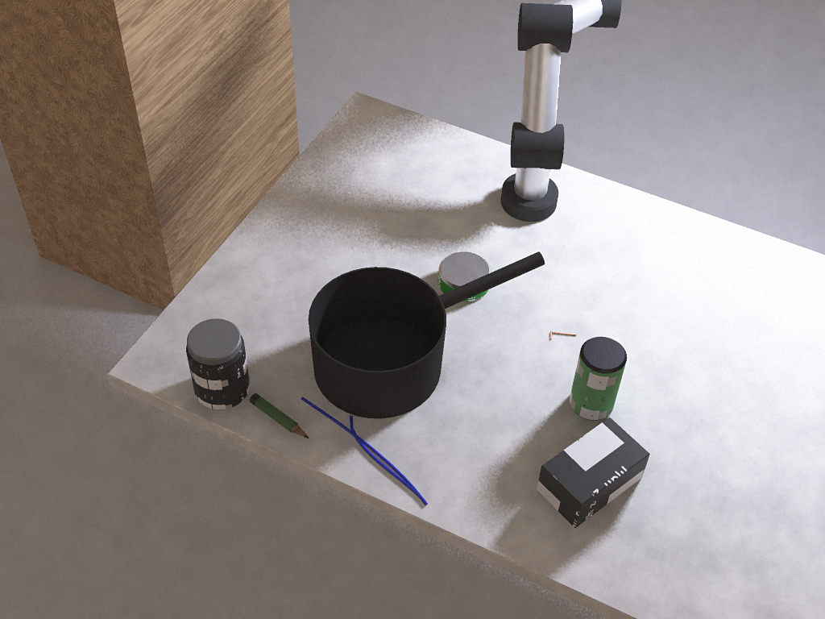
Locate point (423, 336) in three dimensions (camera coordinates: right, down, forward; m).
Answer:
(0.017, 0.042, 1.725)

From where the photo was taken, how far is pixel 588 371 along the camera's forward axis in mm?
1555

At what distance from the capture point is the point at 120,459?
241.1 centimetres

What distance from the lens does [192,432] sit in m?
2.461

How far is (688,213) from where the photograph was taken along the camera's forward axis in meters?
1.926

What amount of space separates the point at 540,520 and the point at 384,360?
0.347 m

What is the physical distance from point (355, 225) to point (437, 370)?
1.210ft

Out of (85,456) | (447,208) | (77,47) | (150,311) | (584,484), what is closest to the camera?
(584,484)

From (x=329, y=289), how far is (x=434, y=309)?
160 millimetres

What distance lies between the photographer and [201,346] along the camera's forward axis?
155.2cm

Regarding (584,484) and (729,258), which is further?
(729,258)

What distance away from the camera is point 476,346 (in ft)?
5.646

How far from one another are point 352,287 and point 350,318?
0.228ft

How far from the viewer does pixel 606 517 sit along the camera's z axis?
1528mm

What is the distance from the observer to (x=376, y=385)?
1562 millimetres

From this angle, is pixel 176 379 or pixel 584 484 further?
pixel 176 379

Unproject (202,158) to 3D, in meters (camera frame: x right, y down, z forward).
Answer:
(-0.473, -0.340, 2.498)
